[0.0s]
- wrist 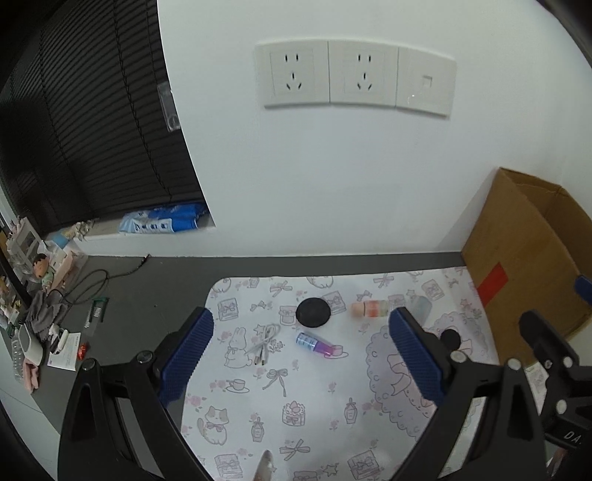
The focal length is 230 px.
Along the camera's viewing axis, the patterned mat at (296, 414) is 24.6 cm out.
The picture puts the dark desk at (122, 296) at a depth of 39.5 cm.
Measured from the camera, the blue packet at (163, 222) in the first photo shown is 37.8 cm away.
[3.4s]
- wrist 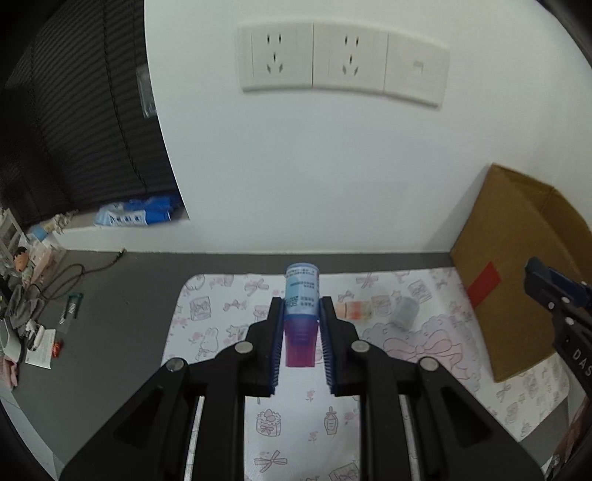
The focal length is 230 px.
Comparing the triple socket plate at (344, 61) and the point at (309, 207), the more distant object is the point at (309, 207).
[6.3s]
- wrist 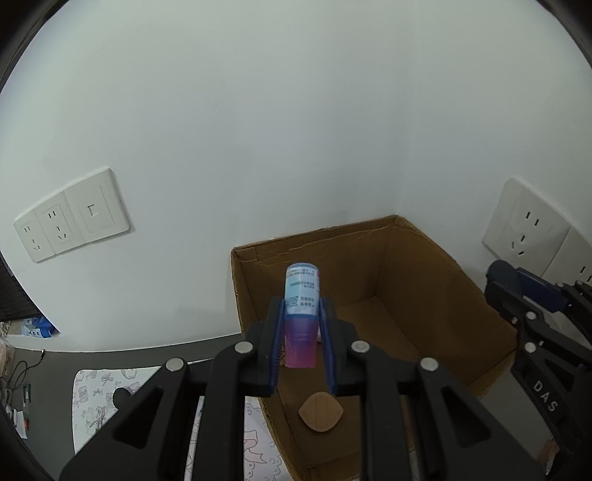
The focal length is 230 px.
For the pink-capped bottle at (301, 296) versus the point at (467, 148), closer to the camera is the pink-capped bottle at (301, 296).
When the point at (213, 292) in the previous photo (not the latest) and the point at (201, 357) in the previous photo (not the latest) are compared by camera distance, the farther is the point at (213, 292) in the previous photo (not the latest).
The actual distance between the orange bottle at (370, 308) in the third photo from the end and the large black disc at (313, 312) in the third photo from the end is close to 9.0 cm.
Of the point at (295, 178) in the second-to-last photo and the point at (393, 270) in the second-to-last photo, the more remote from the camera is the point at (393, 270) in the second-to-last photo.
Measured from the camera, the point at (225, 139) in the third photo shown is 21.4 cm away.
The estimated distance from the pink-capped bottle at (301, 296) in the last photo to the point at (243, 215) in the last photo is 18.8 cm.
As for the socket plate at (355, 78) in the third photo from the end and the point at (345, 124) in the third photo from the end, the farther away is the point at (345, 124) in the third photo from the end.
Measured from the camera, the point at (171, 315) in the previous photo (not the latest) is 32.2 cm away.
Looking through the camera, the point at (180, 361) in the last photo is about 6.3 cm away.
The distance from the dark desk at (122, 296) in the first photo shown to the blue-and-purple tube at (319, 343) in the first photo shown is 44.8 cm.
